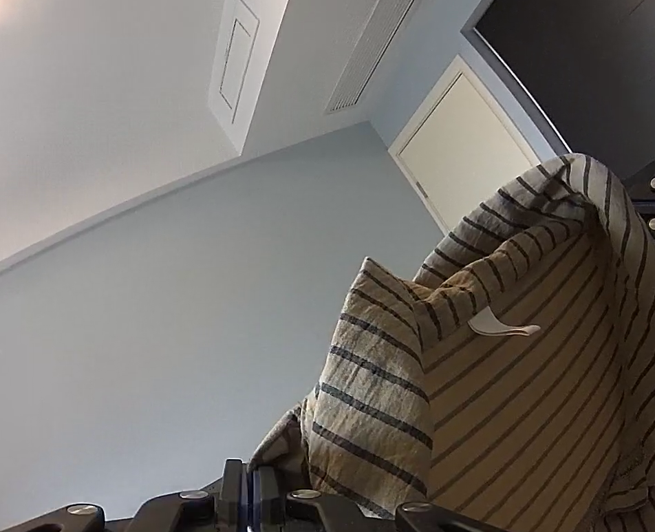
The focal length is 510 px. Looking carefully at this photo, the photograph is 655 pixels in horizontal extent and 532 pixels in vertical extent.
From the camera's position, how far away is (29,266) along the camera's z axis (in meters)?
2.096

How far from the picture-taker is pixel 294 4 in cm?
194.3

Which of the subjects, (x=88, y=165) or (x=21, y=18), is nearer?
(x=21, y=18)

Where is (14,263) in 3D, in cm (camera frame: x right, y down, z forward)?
(-142.5, -5.2, 205.0)

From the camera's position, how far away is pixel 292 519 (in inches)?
3.88

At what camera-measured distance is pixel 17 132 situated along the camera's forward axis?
1770 mm

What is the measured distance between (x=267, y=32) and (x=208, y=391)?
1588 millimetres

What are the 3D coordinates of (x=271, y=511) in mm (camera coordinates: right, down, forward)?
(-11, 52, 100)

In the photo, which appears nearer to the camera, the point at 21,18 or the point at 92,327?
the point at 21,18

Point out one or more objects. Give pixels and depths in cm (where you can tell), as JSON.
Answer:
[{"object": "small white label", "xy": [501, 325]}, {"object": "pale door", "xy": [463, 145], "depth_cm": 264.7}]

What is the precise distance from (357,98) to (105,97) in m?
1.413

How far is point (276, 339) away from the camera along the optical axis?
7.631 ft

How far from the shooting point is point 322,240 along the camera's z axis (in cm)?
260.0

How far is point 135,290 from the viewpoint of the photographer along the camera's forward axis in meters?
2.216

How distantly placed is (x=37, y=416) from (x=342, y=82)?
221.1cm

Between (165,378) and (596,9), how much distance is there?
8.307 ft

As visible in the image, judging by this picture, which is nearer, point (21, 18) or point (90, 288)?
point (21, 18)

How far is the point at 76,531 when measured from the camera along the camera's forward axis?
7.1 centimetres
